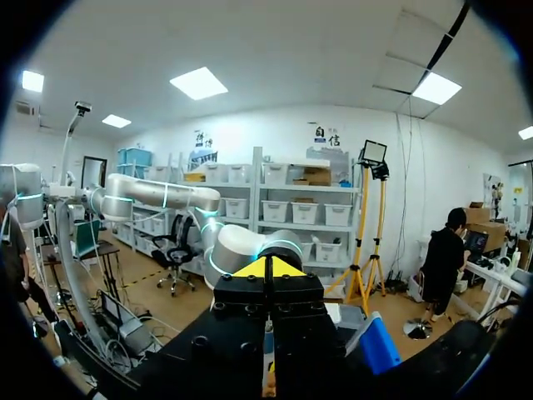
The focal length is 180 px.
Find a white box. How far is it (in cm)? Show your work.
Position in the image: (275, 210)
Edge pixels: (263, 211), (286, 211)
Size in the image = 286 - 263 = 23 px
Actual size: about 24.6 cm
Depth = focal length * actual size / size in the image = 180 * 24.6 / 23 = 192.5 cm
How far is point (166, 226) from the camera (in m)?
2.285
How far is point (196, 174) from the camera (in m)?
2.235
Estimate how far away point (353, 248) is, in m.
1.941
